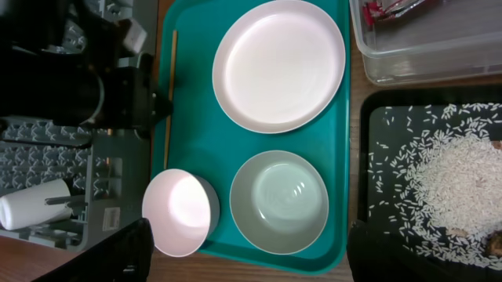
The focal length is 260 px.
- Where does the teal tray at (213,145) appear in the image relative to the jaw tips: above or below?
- above
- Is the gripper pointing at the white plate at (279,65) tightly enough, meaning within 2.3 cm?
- no
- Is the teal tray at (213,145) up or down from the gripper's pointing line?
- down
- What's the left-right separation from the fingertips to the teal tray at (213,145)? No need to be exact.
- 6 cm left
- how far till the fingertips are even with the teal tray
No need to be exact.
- 28 cm
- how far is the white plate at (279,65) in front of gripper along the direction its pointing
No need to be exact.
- 30 cm
